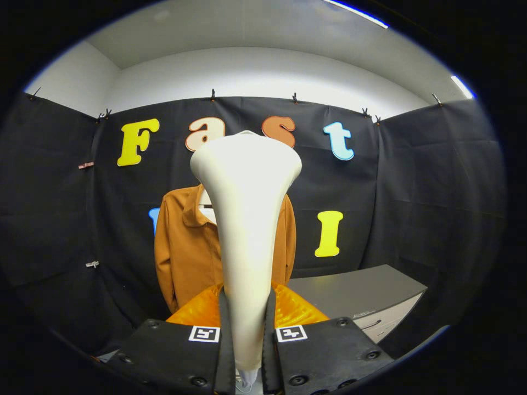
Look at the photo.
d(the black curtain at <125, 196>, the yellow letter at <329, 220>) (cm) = 118.3
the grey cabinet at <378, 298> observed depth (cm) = 39.1
